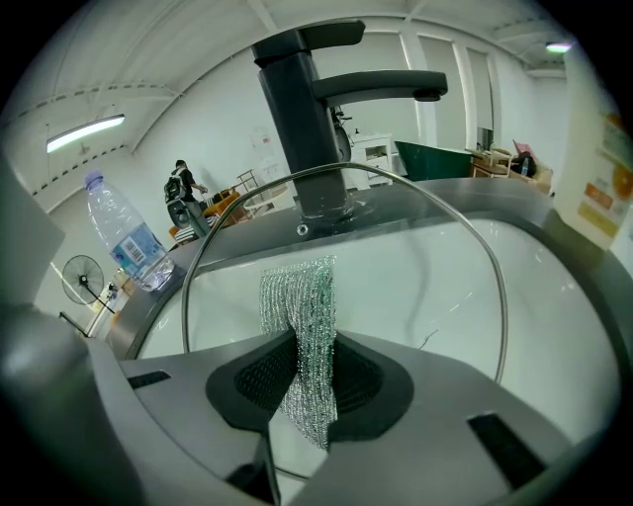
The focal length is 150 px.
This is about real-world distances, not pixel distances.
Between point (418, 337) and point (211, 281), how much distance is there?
0.266 metres

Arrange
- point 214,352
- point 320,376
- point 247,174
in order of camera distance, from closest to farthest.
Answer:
point 214,352, point 320,376, point 247,174

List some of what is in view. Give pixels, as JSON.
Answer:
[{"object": "silver-green mesh scrubber", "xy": [297, 296]}]

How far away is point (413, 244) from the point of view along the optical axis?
0.127 meters

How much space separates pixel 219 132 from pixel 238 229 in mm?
2942

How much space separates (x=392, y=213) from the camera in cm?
13.2

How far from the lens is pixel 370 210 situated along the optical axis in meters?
0.142

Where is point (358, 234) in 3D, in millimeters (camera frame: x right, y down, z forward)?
(41, -19, 130)

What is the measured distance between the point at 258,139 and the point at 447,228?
2.376m

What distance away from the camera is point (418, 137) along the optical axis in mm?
1736

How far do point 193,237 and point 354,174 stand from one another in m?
3.188

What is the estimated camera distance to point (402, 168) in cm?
196.2

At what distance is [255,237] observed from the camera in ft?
0.550

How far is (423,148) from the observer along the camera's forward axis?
1340mm

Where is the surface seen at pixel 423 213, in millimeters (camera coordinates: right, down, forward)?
(107, -41, 122)

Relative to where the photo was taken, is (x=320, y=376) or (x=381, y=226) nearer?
(x=320, y=376)

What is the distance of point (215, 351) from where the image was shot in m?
0.062
